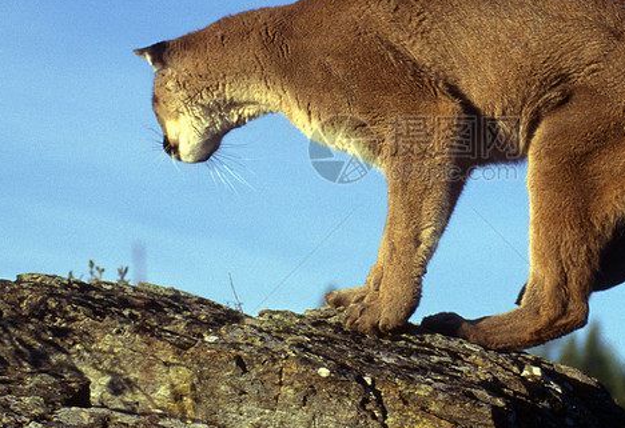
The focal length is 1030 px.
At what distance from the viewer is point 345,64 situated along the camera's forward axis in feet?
24.7

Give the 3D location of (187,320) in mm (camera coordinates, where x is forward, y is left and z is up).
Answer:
(6092, 714, -613)

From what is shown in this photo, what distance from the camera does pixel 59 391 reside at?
5.47 m

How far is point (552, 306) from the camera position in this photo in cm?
688

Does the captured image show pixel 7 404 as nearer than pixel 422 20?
Yes

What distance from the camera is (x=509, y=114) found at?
7264 mm

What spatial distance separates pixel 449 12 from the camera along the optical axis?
24.4 ft

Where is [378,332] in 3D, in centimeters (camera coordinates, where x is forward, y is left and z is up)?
(667, -43, -76)

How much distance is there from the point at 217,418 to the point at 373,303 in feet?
5.15

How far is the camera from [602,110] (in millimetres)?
6929

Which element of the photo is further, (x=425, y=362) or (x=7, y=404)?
(x=425, y=362)

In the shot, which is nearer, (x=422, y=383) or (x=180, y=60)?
(x=422, y=383)

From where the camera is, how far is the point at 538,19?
7.17 meters

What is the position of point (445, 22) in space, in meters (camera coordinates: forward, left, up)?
(7.42, -0.97, 1.41)

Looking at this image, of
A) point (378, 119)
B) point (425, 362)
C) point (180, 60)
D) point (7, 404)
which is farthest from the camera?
point (180, 60)

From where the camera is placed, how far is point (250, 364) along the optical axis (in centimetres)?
568

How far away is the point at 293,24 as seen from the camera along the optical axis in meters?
8.07

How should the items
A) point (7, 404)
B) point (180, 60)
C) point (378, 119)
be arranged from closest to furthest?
point (7, 404) < point (378, 119) < point (180, 60)

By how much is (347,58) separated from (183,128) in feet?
6.86

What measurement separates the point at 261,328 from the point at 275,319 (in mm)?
415

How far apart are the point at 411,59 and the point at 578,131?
4.34ft

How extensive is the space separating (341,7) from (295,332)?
2.76 m

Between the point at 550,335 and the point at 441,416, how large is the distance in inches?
67.2
